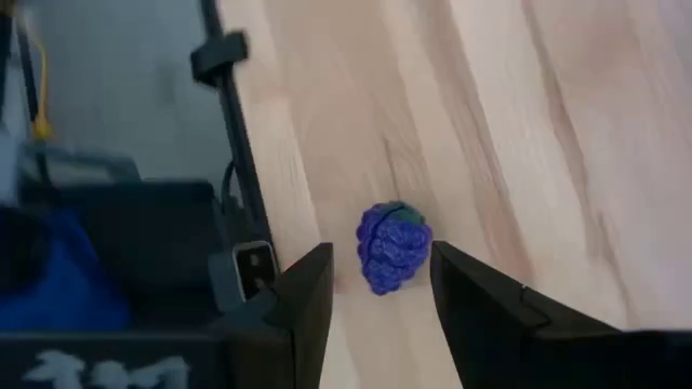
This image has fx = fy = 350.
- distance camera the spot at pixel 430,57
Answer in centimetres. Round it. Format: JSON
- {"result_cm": 25}
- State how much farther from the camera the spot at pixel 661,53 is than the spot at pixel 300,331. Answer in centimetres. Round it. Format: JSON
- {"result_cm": 14}
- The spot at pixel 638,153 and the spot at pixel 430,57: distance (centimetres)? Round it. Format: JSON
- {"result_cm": 14}
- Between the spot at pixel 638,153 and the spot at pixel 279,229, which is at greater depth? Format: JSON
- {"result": "spot at pixel 279,229"}
